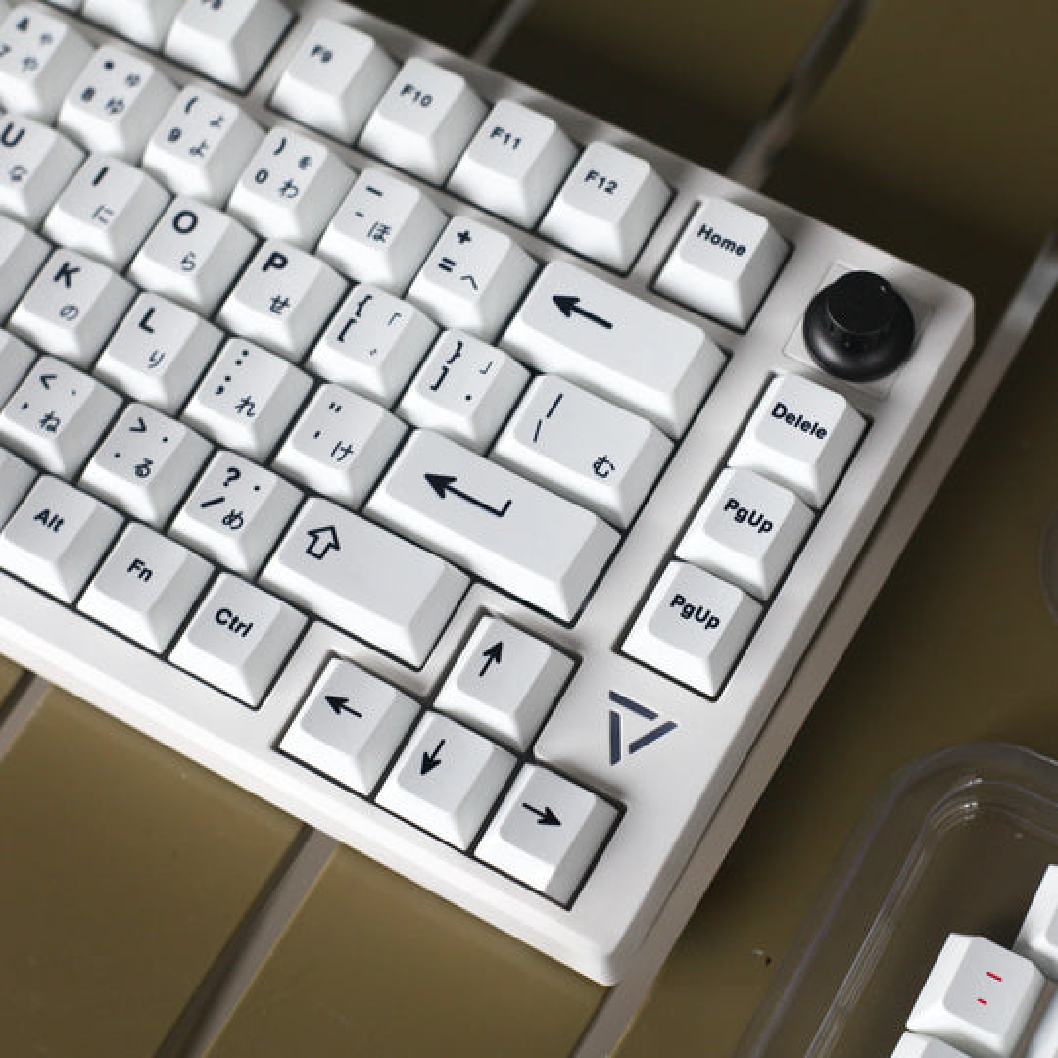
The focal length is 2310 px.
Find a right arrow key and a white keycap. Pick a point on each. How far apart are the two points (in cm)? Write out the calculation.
Right arrow key: pixel (547, 833), depth ≈ 38.0 cm
White keycap: pixel (494, 524), depth ≈ 39.9 cm
Offset in the image plane ≈ 5.2 cm
Depth offset = 39.9 − 38.0 = 1.9 cm
Distance = √(offset in the image plane² + depth offset²) = √(5.2² + 1.9²) = 5.5 cm
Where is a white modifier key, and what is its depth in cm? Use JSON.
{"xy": [365, 580], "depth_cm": 39.7}
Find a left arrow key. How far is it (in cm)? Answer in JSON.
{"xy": [349, 725], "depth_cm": 38.9}
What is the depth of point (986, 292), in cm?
45.0
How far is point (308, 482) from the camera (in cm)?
40.8
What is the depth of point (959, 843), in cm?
40.0
